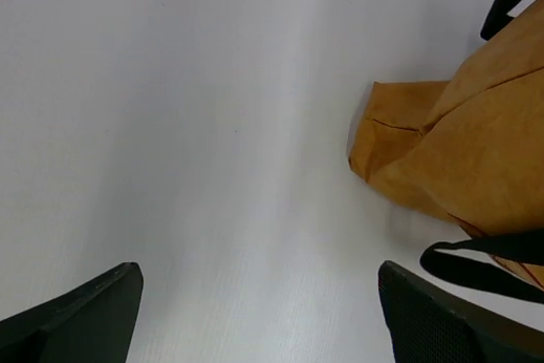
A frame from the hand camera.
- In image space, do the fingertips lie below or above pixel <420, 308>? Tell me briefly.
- The fingertips appear above pixel <420, 308> in the frame.
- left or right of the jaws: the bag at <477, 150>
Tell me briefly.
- Measured against the claw, the bag at <477, 150> lies right.
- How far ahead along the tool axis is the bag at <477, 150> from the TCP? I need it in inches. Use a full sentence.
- The bag at <477, 150> lies ahead of the gripper tips, along the gripper axis, by 6.7 in.
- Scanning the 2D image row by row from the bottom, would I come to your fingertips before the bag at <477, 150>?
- Yes.
